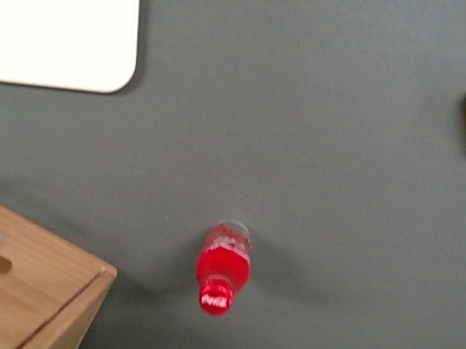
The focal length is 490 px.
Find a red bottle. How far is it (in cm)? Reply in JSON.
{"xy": [224, 260], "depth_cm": 44.4}
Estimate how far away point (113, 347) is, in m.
0.600
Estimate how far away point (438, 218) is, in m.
0.575
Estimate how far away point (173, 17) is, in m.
0.520
